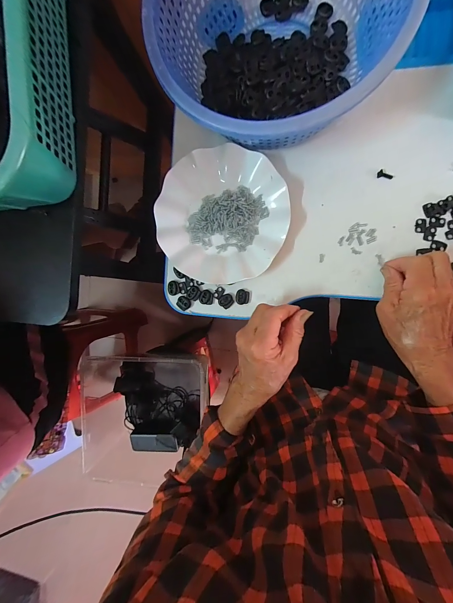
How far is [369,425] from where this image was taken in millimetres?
379

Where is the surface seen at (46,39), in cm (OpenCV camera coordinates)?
(-17.6, -25.6, 25.4)

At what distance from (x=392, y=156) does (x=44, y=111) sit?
0.39m

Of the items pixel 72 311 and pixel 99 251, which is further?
pixel 99 251

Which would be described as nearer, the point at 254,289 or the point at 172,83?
the point at 172,83

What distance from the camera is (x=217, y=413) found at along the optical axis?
358 mm

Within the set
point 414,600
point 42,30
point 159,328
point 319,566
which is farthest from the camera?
point 159,328

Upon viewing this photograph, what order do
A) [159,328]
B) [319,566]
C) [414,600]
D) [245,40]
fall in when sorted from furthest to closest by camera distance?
1. [159,328]
2. [245,40]
3. [319,566]
4. [414,600]

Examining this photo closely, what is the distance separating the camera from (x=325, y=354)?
51.0 cm

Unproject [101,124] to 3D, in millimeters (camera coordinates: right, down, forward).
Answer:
(-214, -304, 446)

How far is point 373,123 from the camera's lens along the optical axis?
331 millimetres

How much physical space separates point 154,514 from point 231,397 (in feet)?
0.52

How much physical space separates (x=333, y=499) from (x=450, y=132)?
1.441ft

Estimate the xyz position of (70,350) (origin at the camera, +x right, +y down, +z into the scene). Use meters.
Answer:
(-0.420, 0.131, 0.697)

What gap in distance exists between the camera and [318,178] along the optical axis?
1.150 ft

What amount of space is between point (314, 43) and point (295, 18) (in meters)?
0.06

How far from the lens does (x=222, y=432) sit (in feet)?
1.12

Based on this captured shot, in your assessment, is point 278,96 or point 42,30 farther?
point 278,96

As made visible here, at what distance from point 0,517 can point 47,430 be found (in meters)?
0.52

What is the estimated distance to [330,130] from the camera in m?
0.34

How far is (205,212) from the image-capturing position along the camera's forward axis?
1.203 feet

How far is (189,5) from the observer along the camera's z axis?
0.33m

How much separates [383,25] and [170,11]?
0.24 m
